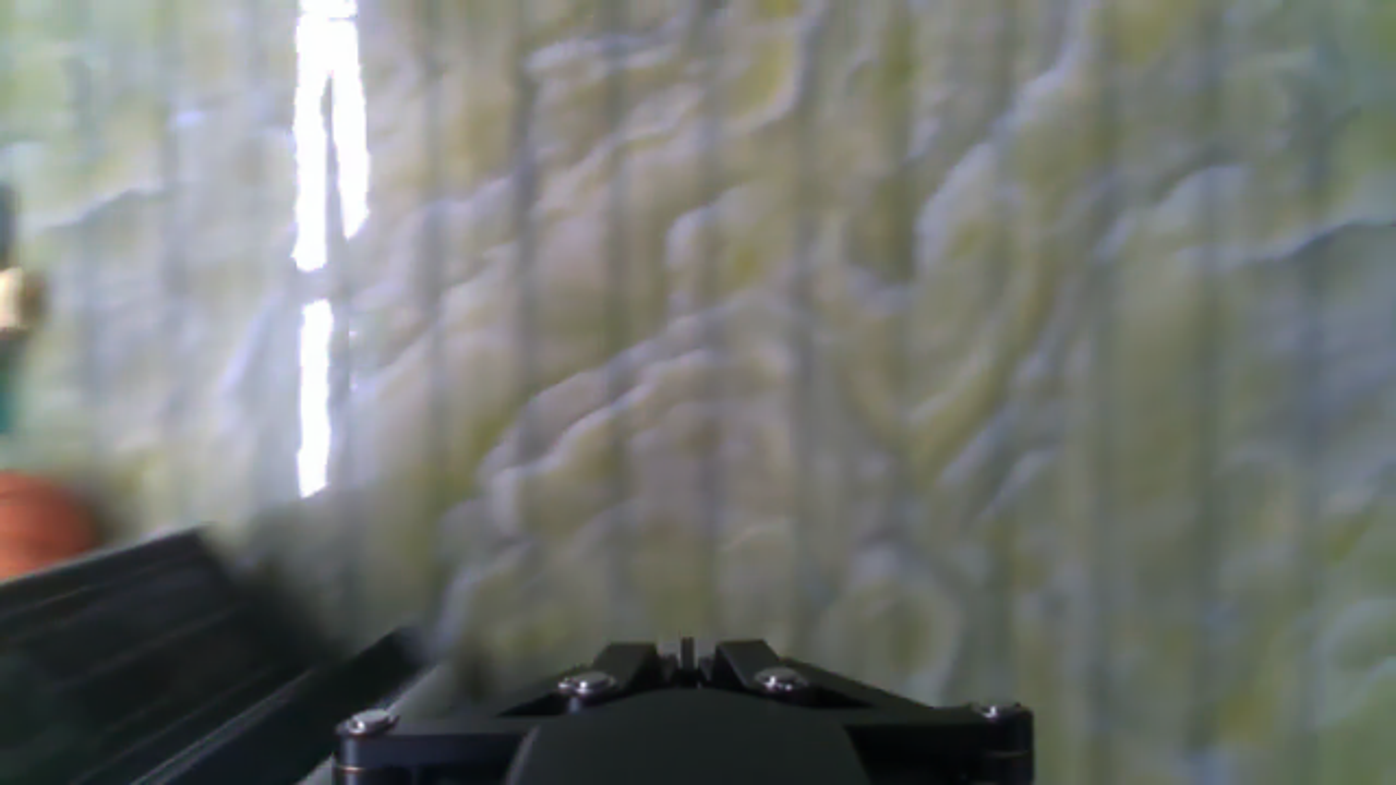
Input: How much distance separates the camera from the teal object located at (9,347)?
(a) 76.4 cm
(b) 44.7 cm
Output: b
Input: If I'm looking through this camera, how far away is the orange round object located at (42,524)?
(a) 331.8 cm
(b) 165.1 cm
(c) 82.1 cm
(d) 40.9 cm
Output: d
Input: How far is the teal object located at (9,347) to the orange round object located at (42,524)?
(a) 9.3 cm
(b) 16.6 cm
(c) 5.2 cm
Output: a
